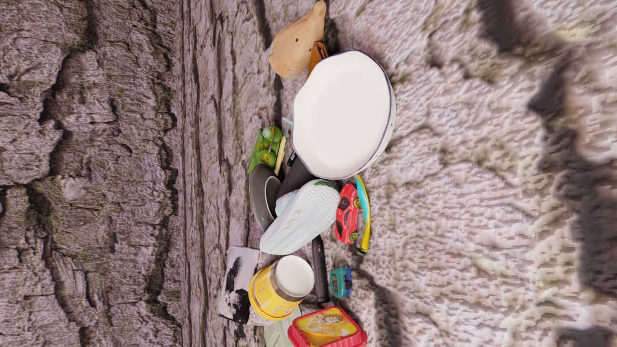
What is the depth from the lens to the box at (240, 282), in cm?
111.6
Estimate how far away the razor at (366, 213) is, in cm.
72.7
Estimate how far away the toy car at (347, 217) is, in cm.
77.3
